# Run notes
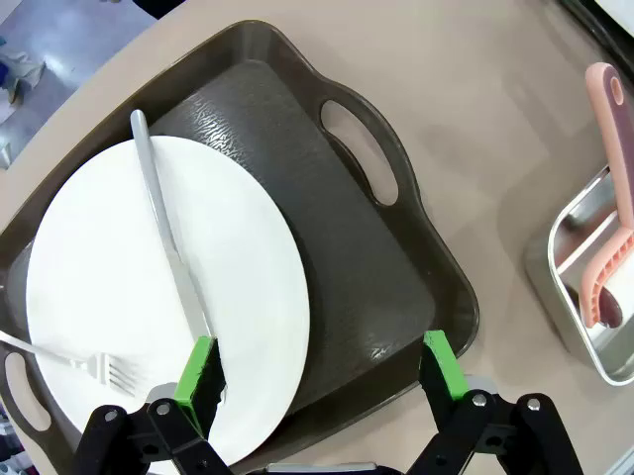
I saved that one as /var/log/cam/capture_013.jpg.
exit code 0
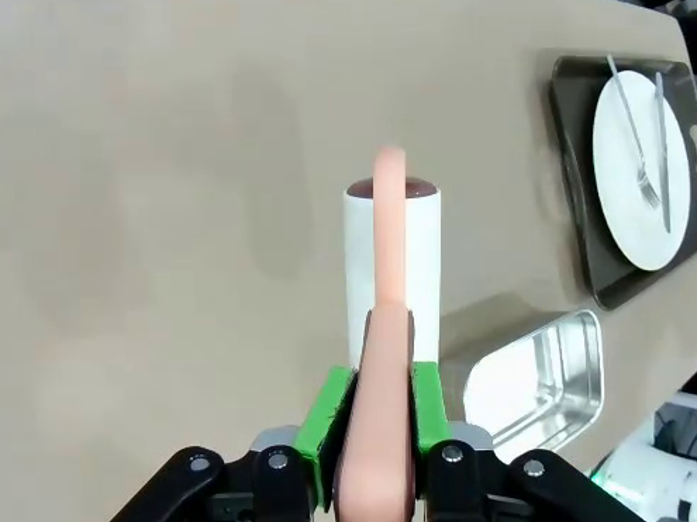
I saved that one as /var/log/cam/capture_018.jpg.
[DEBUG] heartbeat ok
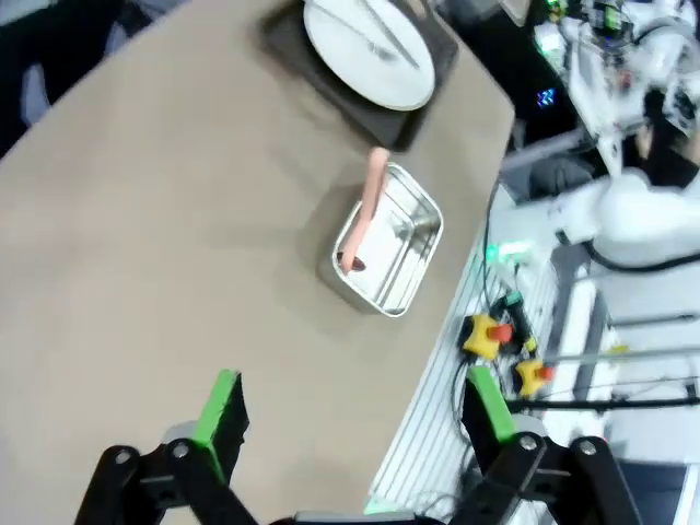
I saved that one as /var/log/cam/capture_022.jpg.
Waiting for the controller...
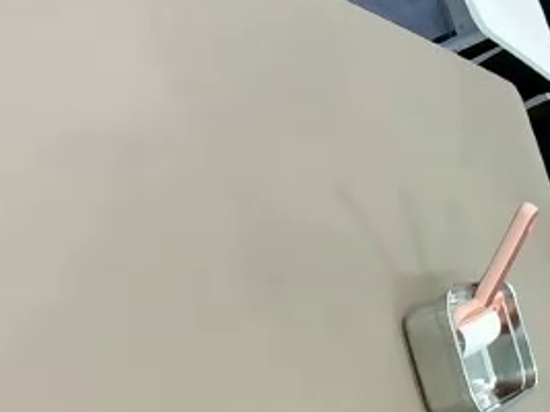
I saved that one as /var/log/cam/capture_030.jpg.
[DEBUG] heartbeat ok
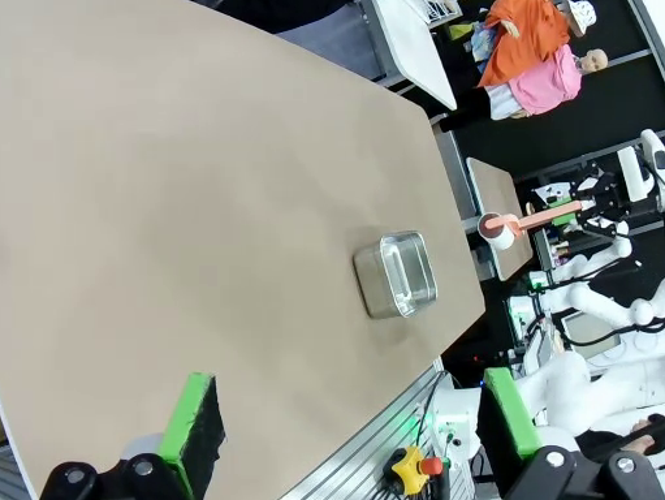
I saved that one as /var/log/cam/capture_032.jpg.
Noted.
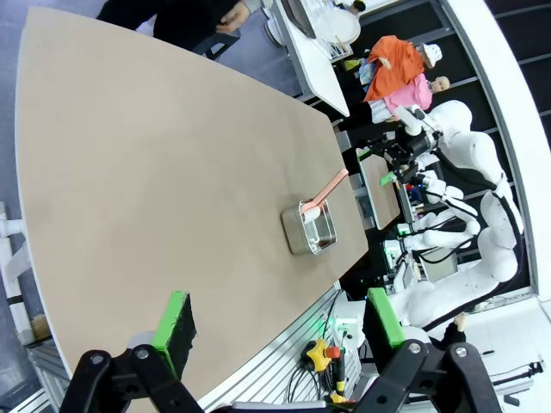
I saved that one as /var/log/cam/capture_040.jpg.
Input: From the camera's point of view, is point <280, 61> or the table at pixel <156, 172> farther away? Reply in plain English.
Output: I'd go with point <280, 61>.
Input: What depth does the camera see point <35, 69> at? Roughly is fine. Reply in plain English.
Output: About 283 mm.
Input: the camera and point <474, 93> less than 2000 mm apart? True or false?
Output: false
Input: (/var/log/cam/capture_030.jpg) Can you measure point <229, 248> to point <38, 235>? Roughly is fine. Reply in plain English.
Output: I get 162 mm.
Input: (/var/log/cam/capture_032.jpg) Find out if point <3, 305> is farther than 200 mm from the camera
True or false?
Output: true
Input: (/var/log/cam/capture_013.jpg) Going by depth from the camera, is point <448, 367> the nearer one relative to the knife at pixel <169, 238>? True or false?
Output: true
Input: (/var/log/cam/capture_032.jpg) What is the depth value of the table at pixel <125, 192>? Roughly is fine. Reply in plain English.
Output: Approximately 397 mm.
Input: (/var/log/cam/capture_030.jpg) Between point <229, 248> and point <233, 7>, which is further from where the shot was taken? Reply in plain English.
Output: Probably point <233, 7>.
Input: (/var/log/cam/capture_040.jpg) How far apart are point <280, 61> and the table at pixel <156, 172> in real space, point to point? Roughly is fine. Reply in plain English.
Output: 3236 mm
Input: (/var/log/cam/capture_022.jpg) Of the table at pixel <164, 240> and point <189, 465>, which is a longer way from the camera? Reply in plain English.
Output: The farther one is the table at pixel <164, 240>.
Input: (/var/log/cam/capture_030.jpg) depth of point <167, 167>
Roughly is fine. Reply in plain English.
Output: The camera is 519 mm from point <167, 167>.
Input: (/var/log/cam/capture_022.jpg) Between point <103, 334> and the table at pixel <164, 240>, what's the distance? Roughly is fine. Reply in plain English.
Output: roughly 117 mm
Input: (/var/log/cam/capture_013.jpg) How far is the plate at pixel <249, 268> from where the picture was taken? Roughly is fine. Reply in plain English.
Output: The depth is 231 mm.
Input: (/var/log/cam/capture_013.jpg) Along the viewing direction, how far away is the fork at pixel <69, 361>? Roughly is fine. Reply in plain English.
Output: Somewhere near 240 mm.
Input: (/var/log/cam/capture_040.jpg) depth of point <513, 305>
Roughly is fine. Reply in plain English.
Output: Point <513, 305> sits about 3424 mm away.
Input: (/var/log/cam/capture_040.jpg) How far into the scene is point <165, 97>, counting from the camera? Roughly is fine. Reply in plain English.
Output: About 486 mm from the camera.
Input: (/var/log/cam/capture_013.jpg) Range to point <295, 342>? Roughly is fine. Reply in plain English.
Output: Approximately 216 mm.
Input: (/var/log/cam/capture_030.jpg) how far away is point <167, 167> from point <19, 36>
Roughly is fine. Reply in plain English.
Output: My estimate is 138 mm.
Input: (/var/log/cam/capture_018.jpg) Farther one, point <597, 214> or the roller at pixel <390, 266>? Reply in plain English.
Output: The farther one is point <597, 214>.
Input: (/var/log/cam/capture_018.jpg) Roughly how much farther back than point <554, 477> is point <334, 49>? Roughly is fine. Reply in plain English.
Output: Around 295 mm deeper.
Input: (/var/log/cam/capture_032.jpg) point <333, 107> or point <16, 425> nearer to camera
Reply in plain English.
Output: Point <16, 425> is nearer.
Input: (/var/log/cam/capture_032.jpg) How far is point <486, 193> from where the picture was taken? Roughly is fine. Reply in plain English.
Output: Close to 2226 mm.
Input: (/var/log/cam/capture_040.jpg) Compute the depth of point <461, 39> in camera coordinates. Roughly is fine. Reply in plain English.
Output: The depth is 3322 mm.
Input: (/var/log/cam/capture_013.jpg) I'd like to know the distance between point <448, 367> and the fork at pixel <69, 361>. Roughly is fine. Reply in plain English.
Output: 287 mm or so.
